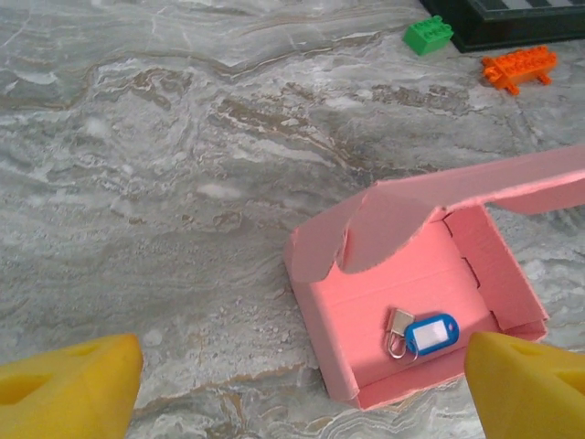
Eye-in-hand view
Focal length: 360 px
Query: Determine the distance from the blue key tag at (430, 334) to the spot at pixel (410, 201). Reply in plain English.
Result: Around 17cm, point to point.
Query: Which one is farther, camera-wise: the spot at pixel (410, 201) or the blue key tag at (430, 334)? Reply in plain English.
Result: The more distant is the blue key tag at (430, 334).
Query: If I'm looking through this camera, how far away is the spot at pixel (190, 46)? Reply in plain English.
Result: Estimated at 34cm.
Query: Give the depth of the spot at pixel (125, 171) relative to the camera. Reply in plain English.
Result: 27cm from the camera.
